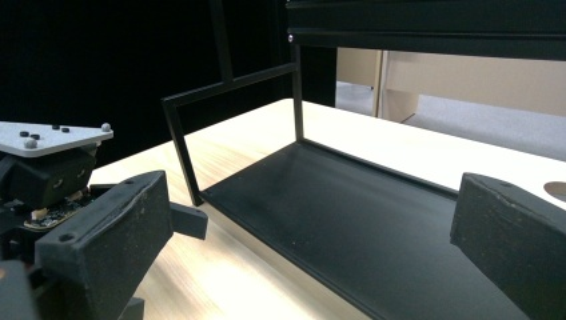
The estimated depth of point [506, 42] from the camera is 223 millimetres.
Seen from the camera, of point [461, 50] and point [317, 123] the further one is point [317, 123].
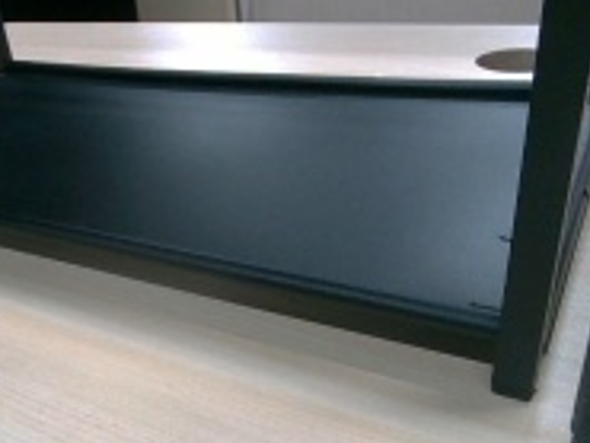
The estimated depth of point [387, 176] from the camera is 301 millimetres.
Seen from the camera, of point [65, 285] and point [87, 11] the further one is point [87, 11].
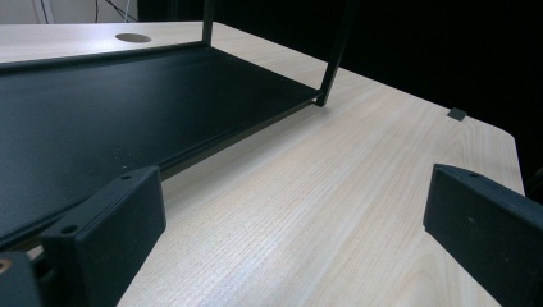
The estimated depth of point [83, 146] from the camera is 171 millimetres.
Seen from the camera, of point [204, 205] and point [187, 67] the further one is point [187, 67].
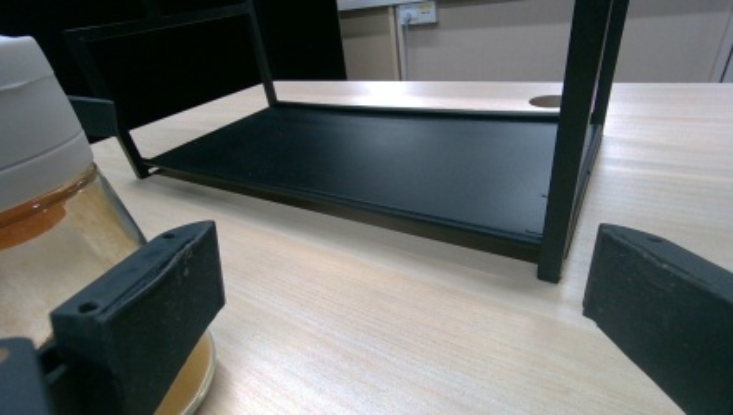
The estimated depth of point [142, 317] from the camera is 61 millimetres.
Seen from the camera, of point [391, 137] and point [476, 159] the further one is point [391, 137].
